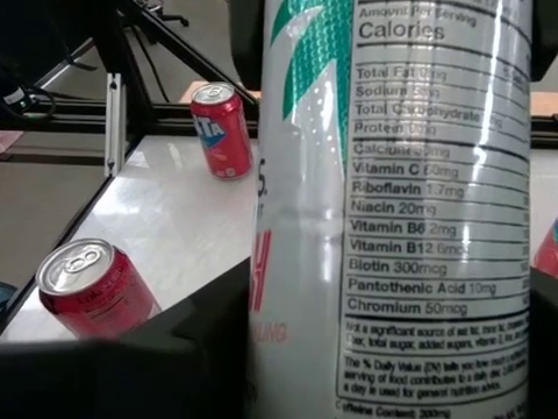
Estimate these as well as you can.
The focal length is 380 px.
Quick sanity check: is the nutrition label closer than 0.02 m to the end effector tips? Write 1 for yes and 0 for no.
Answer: 0
